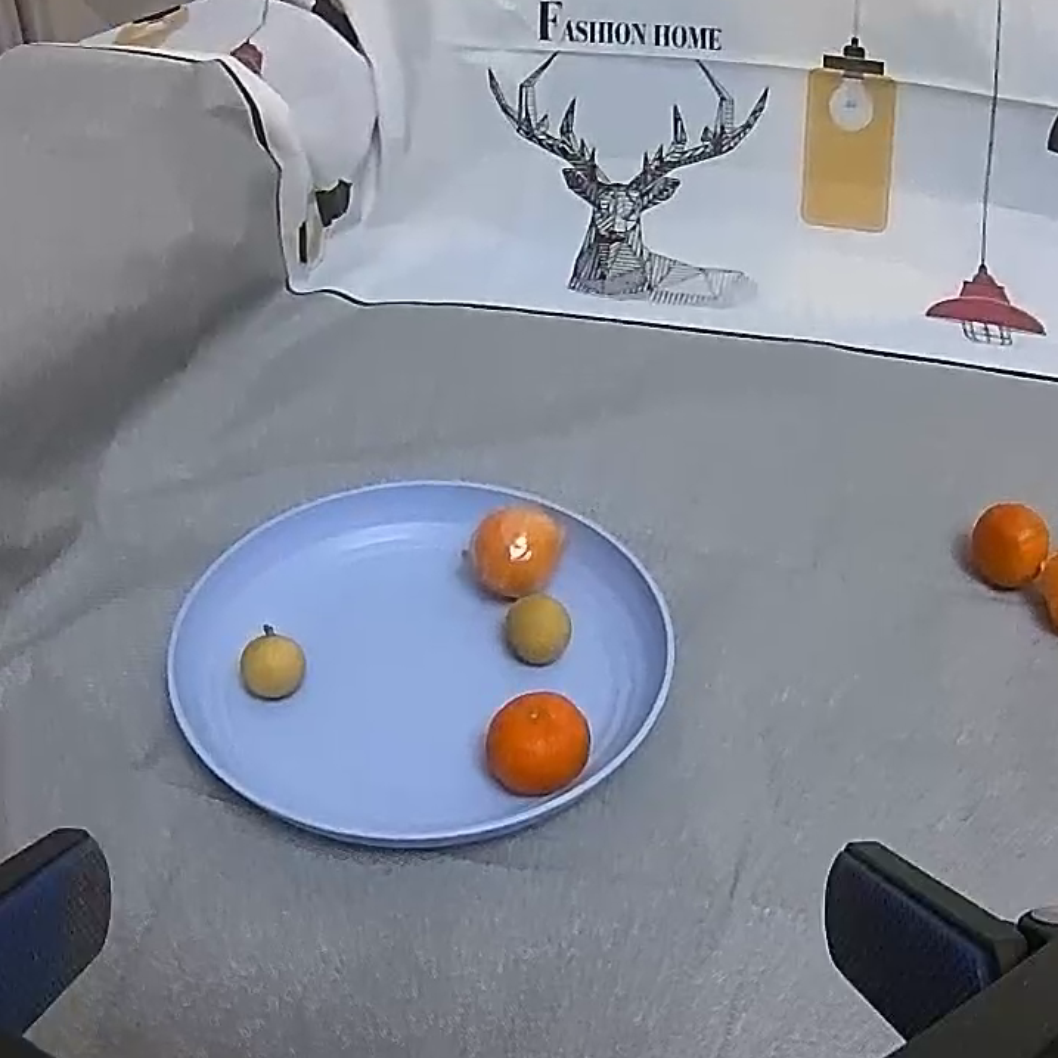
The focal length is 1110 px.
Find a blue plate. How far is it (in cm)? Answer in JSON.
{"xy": [371, 759], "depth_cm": 41.3}
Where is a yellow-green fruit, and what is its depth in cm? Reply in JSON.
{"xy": [534, 626], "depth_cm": 44.0}
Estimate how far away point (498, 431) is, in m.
0.578
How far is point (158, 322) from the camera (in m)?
0.551
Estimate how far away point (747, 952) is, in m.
0.343
